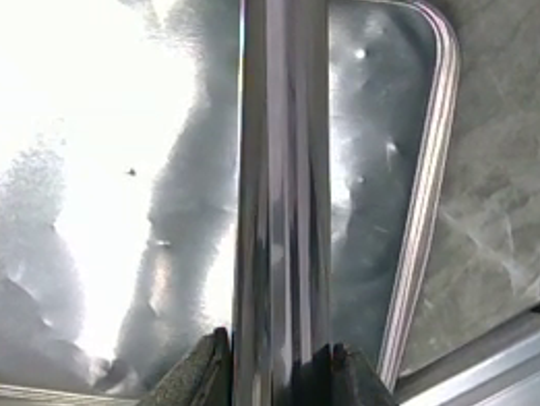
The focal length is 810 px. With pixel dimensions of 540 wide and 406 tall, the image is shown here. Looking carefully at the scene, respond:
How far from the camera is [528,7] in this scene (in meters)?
0.27

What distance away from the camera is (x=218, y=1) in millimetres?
274

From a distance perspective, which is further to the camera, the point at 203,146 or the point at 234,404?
the point at 203,146

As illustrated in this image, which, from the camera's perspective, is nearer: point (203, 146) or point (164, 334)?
point (203, 146)

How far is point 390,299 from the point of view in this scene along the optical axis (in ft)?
1.04

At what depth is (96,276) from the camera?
12.53 inches

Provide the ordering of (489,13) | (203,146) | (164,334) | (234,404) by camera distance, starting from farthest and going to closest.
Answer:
(164,334)
(203,146)
(489,13)
(234,404)

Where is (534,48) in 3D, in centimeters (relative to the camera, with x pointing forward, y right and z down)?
(27.6, 9.1, -5.2)

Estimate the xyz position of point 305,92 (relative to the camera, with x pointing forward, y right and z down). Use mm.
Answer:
(147, 6, -20)

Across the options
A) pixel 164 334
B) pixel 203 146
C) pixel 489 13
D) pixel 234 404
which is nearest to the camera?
pixel 234 404

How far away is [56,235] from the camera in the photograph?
1.022 feet

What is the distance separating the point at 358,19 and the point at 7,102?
0.12 metres

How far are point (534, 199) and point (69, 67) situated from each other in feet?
0.57

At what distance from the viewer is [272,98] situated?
147mm

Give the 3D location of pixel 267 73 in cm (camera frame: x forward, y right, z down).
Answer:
(14.8, 0.0, -2.3)

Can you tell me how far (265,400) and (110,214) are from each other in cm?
18.4

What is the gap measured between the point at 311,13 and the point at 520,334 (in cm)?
21.4

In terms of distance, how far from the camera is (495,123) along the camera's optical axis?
0.29m

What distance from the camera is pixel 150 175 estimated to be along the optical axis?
300mm

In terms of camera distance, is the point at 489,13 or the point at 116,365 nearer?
the point at 489,13

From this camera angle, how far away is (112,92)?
0.945 ft

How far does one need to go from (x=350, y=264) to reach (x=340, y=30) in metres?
0.09

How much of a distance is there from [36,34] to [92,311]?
109 millimetres
